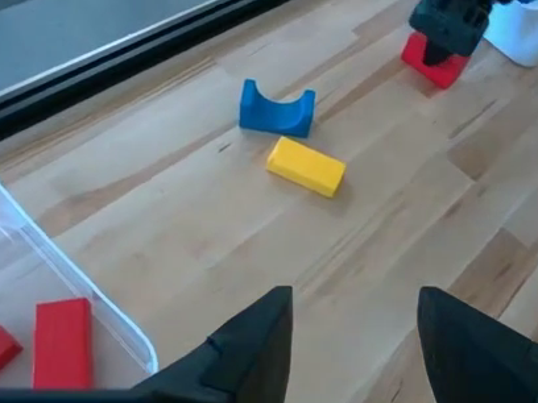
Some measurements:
Input: Reading this image like a line of English text, which would you reach first, the red block @ [63, 316] or the small yellow block @ [298, 163]?
Output: the red block
Input: Starting from the centre of the picture, which direction leads toward the red block @ [63, 316], right or left?
Output: left
